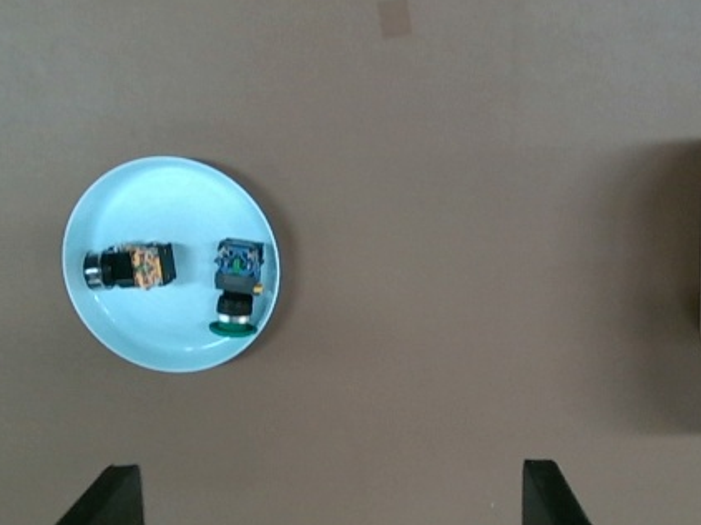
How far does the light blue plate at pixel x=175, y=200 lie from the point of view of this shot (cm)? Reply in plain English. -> The camera is separated from the light blue plate at pixel x=175, y=200 by 54.2 cm.
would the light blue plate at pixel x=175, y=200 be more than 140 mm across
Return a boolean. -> True
